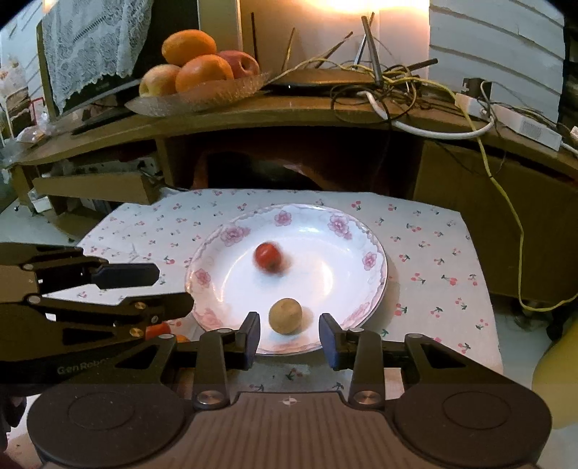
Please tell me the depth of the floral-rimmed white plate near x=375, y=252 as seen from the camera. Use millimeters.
I'd estimate 234 millimeters.
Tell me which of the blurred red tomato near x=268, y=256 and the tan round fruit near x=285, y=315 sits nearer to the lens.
The tan round fruit is nearer.
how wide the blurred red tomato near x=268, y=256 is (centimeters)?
Somewhere near 2.9 centimeters.
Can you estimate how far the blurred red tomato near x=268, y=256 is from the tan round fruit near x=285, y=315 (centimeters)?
Approximately 7.1 centimeters.
